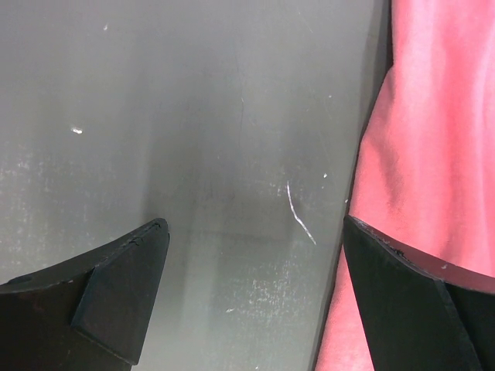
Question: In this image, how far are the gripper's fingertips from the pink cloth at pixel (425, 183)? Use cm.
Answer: 11.2 cm

